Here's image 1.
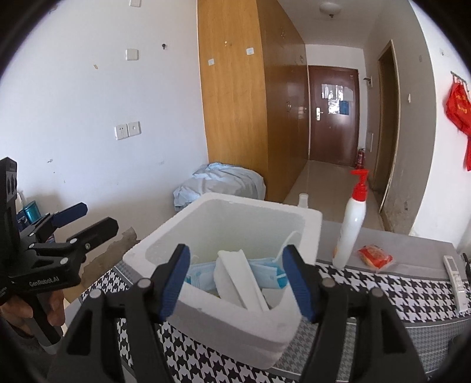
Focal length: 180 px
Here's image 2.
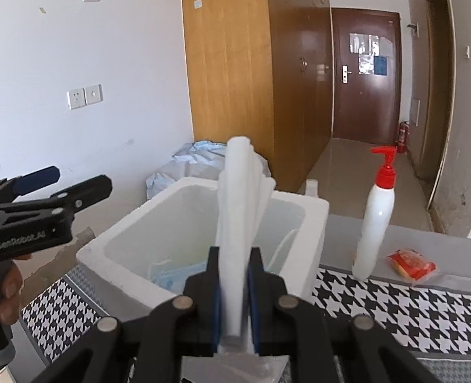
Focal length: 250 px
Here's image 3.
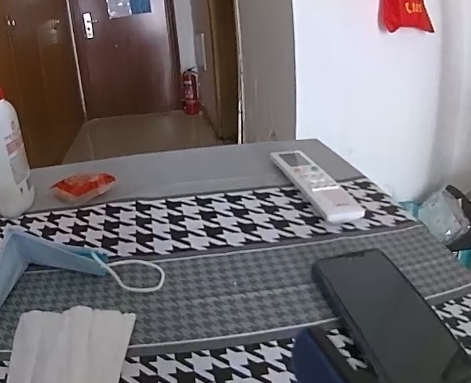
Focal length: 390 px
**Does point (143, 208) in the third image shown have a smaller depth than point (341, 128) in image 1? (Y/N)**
Y

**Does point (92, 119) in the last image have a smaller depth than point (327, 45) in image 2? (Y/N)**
N

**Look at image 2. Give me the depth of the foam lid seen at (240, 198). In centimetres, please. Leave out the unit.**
12.3

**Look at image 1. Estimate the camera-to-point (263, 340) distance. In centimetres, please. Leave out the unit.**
9.2

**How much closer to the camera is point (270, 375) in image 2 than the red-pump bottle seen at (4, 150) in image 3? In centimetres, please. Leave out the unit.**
25.3

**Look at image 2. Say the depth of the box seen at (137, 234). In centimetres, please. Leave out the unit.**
22.4

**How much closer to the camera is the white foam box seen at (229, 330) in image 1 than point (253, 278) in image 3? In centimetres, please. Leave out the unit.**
21.8

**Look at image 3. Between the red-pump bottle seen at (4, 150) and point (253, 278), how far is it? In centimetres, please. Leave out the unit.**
31.4

